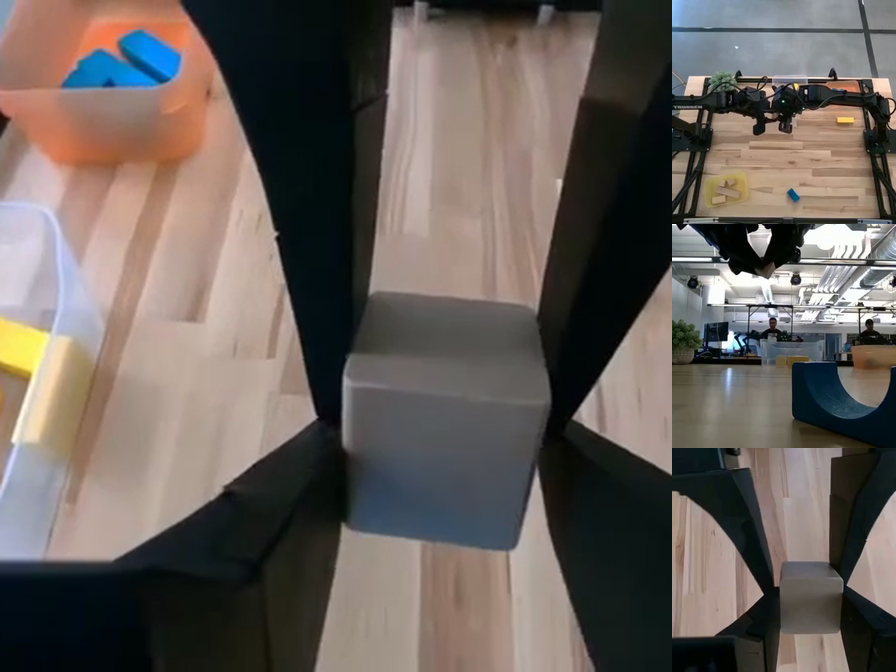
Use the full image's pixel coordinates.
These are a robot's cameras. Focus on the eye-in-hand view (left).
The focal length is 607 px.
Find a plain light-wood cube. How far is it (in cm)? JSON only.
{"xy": [446, 420], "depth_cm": 9.1}
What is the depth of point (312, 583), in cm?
8.0
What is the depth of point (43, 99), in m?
0.378
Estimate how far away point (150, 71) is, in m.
0.465
